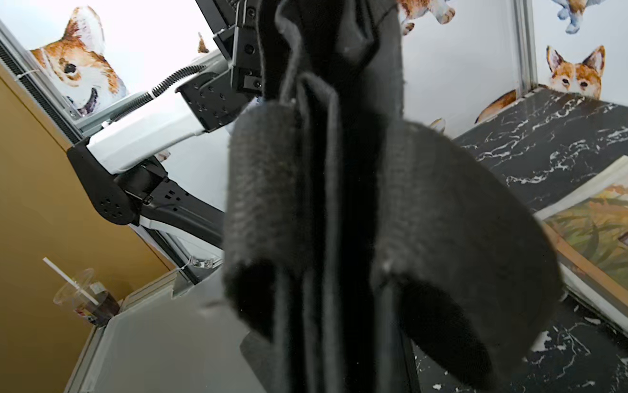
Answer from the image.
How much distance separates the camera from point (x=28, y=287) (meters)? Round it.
0.91 m

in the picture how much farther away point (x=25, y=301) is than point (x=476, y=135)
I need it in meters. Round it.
0.14 m

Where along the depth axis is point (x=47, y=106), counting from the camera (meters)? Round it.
0.66 m

